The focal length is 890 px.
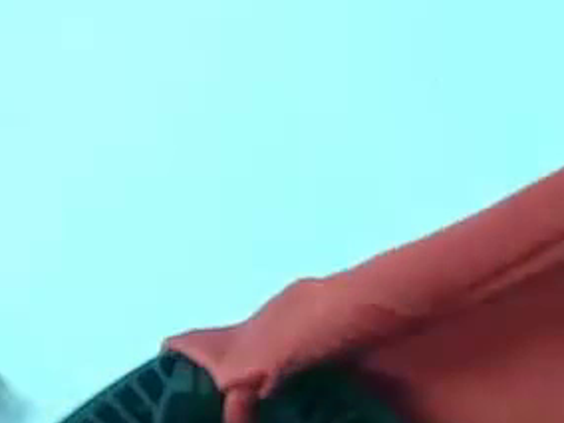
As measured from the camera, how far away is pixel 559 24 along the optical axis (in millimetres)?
581

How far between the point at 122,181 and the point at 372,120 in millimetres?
186

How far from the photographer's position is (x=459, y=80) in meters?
0.599

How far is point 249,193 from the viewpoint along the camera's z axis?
64.1 cm

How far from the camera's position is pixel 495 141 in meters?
0.609

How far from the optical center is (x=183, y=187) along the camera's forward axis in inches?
25.38

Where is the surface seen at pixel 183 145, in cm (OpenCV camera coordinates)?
(-7.0, -4.7, 63.5)

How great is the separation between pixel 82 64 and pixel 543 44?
1.023ft

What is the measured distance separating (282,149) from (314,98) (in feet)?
0.142

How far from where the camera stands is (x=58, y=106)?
635mm

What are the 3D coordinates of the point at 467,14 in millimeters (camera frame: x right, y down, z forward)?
(121, -128, 585)

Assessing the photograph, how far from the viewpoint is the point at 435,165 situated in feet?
2.031

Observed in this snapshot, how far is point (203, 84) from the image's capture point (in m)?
0.619

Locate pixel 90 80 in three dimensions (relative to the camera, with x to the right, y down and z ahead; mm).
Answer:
(-134, -92, 627)

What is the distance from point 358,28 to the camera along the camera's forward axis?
1.954 feet

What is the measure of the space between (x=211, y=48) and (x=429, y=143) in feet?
0.536
